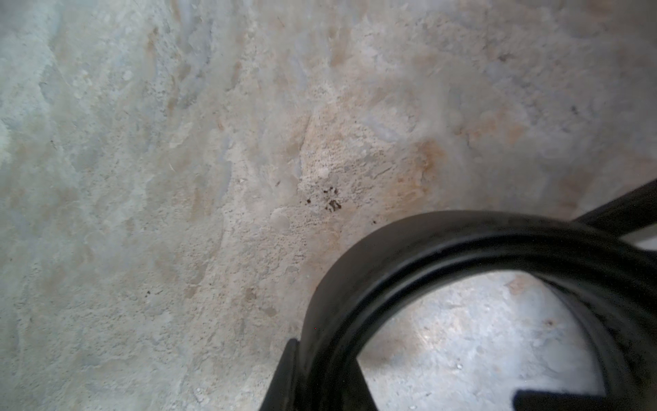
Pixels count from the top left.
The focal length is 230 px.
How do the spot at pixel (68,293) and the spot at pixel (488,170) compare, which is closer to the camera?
spot at pixel (488,170)

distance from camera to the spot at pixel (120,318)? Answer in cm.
13.1

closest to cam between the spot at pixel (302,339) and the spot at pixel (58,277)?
spot at pixel (302,339)

